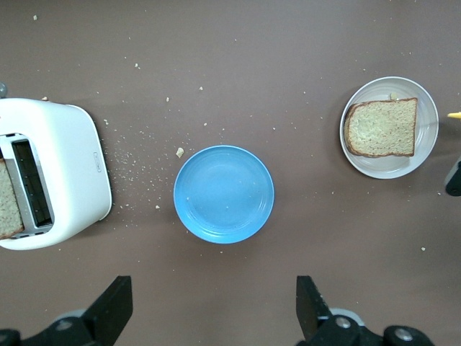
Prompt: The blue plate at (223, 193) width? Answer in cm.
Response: About 20.0 centimetres across.

